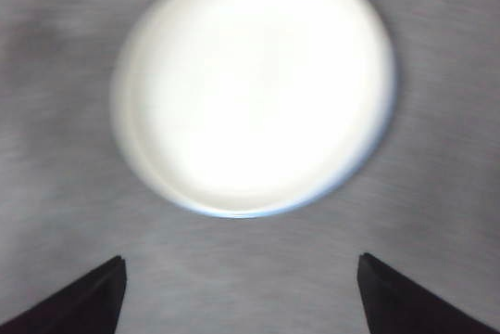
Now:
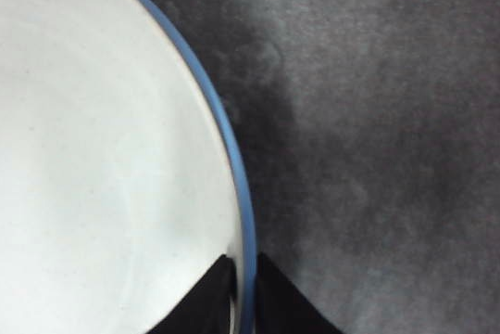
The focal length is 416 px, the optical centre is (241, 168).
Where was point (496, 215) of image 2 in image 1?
[472, 106]
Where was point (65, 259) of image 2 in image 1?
[269, 113]
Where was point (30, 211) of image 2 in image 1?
[256, 92]
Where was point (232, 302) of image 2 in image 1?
on the gripper
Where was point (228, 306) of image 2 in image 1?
on the gripper
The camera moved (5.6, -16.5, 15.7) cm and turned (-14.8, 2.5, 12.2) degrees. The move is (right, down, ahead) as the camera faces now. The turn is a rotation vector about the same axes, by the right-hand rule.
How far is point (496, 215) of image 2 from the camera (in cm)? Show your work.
Match in image 1: (472, 106)
Lens distortion: small
Without the rotation = (472, 106) rotated by (14.8, -2.5, -12.2) degrees = (437, -58)
Parallax in y = -58 - 215 = -273 px
Pixels from centre = -58 - 168 = -226 px
Depth = (focal length × move down - pixels from centre × move ahead) / parallax = (416 × (-16.5) - (-226) × 15.7) / (-273) = (-6864 - (-3548.2)) / (-273) = -3315.8 / (-273) = 12.1 cm
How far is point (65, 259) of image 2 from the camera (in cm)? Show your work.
Match in image 1: (269, 113)
Lens distortion: small
Without the rotation = (269, 113) rotated by (14.8, -2.5, -12.2) degrees = (227, -5)
Parallax in y = -5 - 259 = -264 px
Pixels from centre = -5 - 168 = -173 px
Depth = (focal length × move down - pixels from centre × move ahead) / parallax = (416 × (-16.5) - (-173) × 15.7) / (-264) = (-6864 - (-2716.1)) / (-264) = -4147.9 / (-264) = 15.7 cm
